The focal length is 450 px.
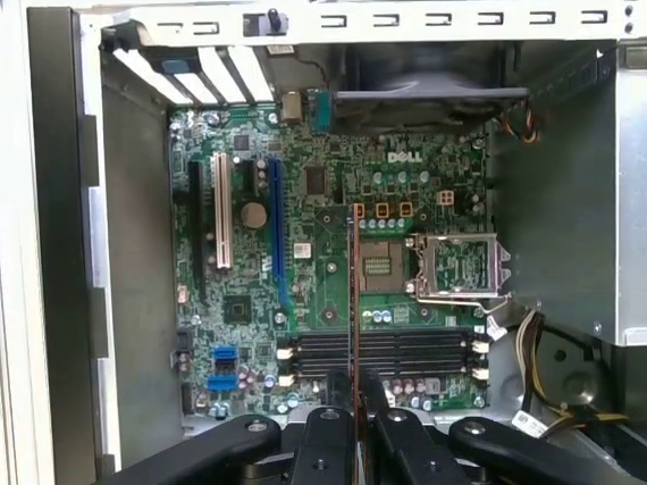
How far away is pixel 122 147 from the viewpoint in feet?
0.897

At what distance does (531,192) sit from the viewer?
0.294 meters

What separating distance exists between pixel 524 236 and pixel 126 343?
26.7 centimetres

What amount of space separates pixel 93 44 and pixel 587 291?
26.6cm

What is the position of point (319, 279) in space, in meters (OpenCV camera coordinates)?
(-0.003, 0.029, 0.352)

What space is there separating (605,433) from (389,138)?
25.5 cm

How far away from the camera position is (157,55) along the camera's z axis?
0.211 meters

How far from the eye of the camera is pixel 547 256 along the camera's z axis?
0.898ft

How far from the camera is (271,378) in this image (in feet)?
1.153

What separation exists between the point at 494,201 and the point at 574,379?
0.537 ft

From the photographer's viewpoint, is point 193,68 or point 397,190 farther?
point 397,190

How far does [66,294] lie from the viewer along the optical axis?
0.642 feet

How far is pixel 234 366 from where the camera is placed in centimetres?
35.1

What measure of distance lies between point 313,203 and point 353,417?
0.236m

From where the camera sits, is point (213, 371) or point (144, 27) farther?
point (213, 371)

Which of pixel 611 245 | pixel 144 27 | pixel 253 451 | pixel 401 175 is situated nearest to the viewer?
pixel 253 451

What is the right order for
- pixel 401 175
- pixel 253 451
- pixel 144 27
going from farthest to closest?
1. pixel 401 175
2. pixel 144 27
3. pixel 253 451

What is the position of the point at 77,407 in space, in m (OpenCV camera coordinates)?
(-0.110, 0.074, 0.198)

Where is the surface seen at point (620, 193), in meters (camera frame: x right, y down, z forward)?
(0.139, -0.023, 0.208)

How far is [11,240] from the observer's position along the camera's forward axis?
35.8 centimetres

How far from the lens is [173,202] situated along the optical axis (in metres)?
0.348

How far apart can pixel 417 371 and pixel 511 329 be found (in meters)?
0.084

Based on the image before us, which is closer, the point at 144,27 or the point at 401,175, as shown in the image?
the point at 144,27
